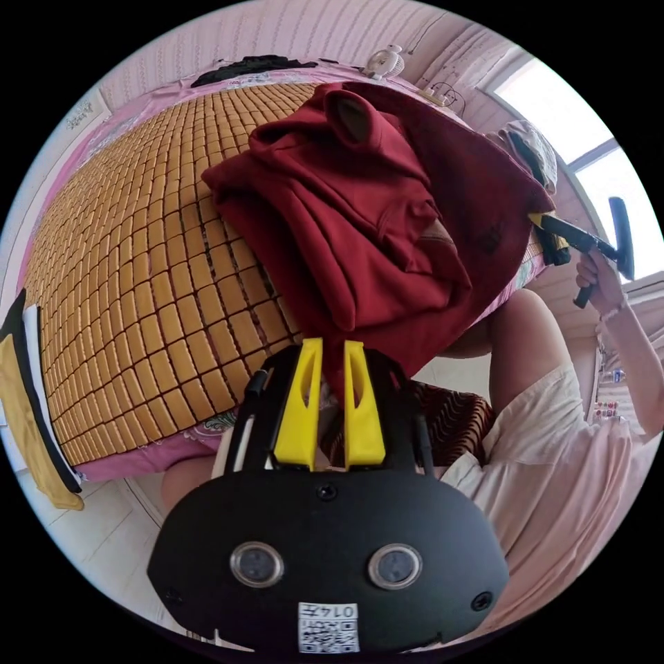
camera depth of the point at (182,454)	15.9 centimetres
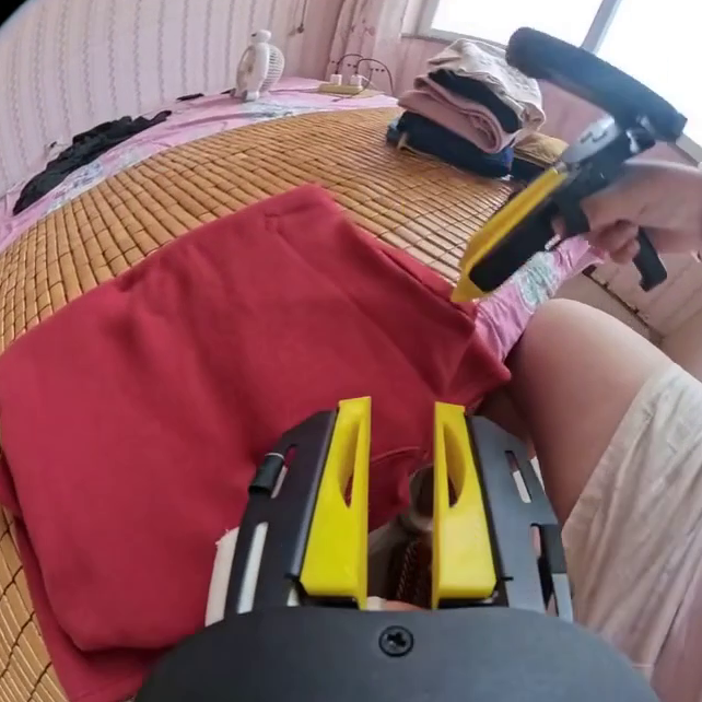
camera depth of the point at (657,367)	19.9 centimetres
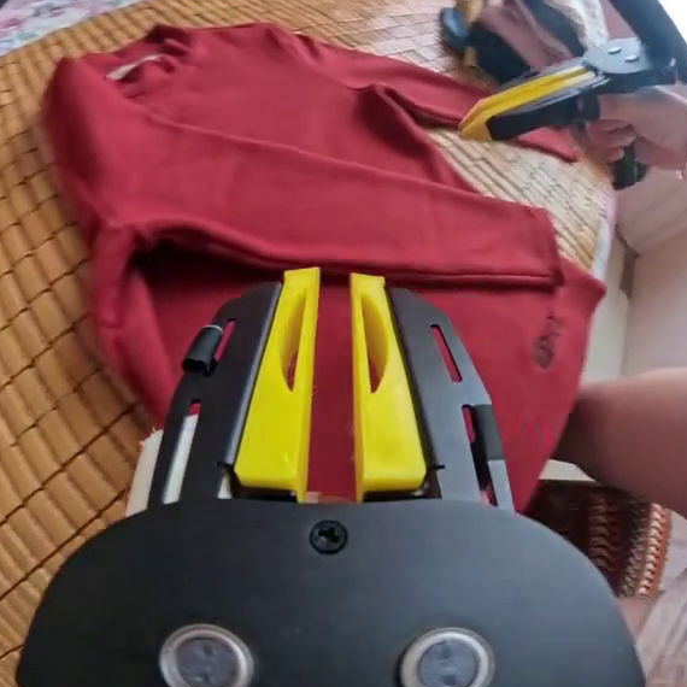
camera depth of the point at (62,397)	20.3 centimetres
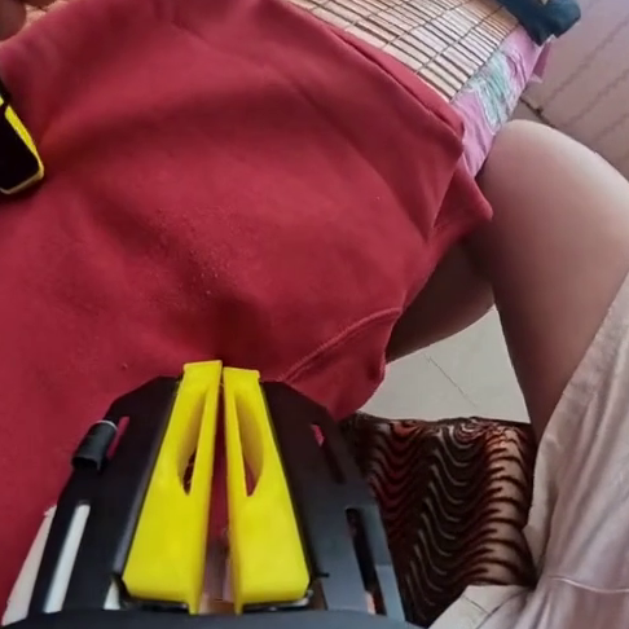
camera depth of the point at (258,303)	17.4 centimetres
